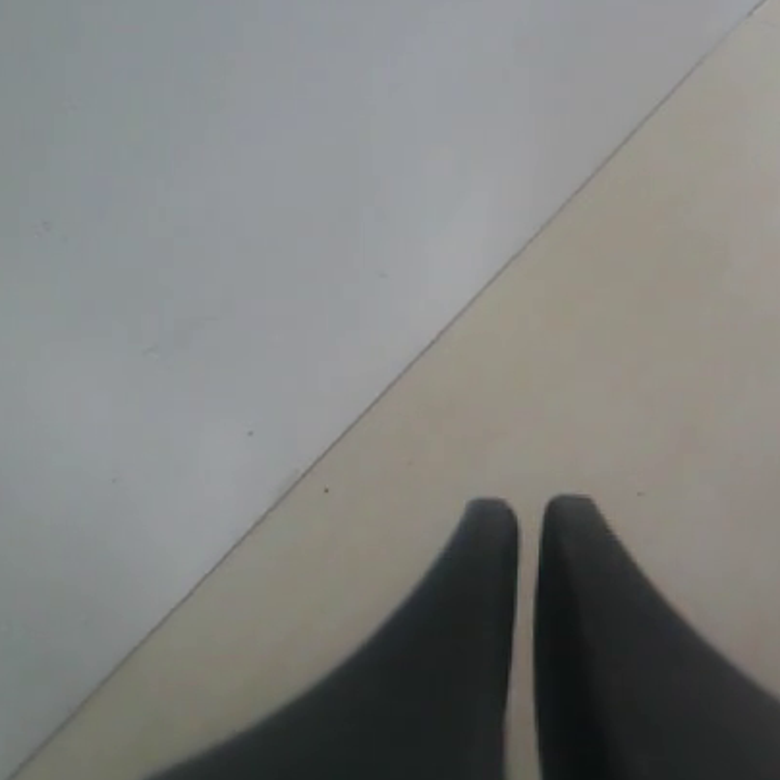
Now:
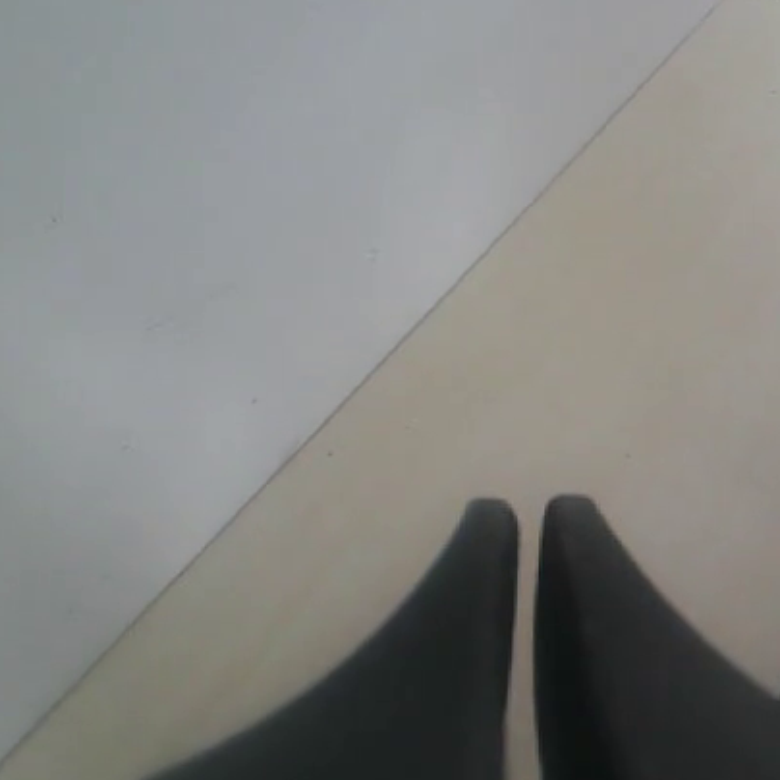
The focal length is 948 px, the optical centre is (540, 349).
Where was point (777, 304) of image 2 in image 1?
out of view
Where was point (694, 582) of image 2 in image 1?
[710, 624]
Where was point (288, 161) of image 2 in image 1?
[302, 179]
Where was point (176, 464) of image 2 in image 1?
[174, 493]
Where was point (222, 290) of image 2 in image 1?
[229, 312]
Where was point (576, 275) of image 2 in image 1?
[586, 303]
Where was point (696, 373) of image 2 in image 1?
[709, 406]
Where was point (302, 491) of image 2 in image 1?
[301, 522]
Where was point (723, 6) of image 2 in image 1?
[732, 36]
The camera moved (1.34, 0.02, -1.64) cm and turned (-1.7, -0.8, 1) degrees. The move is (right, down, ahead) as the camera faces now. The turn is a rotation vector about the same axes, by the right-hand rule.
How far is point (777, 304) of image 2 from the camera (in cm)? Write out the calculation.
Match in image 1: out of view, so can't triangulate
Depth by eye ≈ 59.8 cm
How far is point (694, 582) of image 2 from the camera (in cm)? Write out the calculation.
Match in image 1: (710, 624)
Lens distortion: small
Without the rotation = (710, 624) rotated by (1.7, 0.8, -1) degrees = (727, 591)
Parallax in x = 727 - 694 = 33 px
Pixels from centre = 727 - 540 = 187 px
Depth = (focal length · move right - pixels from centre · move ahead) / parallax = (948 · 1.34 - 187 · (-1.64)) / 33 = (1270.32 - (-306.68)) / 33 = 1577 / 33 = 47.8 cm
